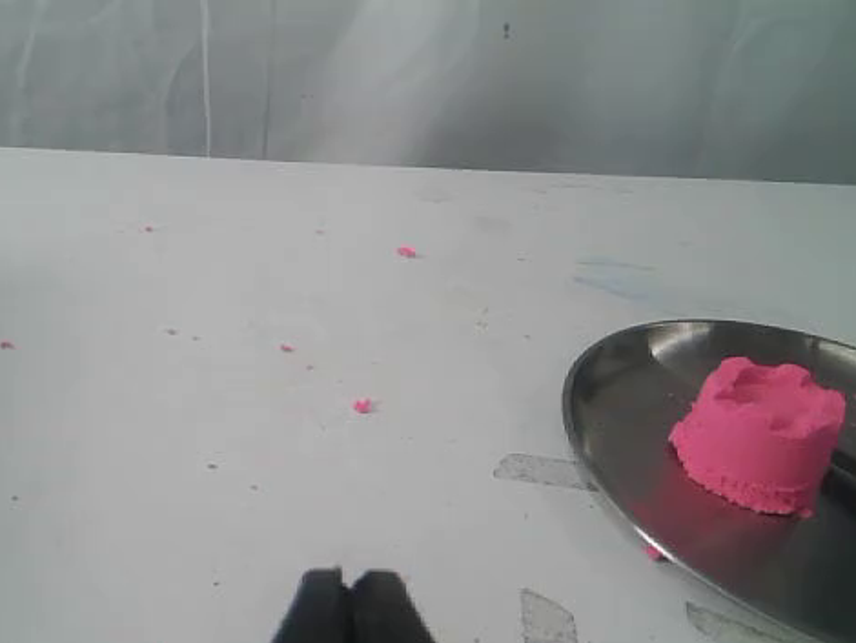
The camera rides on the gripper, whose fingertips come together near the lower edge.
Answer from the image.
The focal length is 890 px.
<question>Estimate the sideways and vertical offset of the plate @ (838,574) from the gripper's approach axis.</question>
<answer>Right: 20.9 centimeters / down: 13.3 centimeters.</answer>
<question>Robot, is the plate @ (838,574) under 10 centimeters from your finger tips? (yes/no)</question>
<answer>No.</answer>
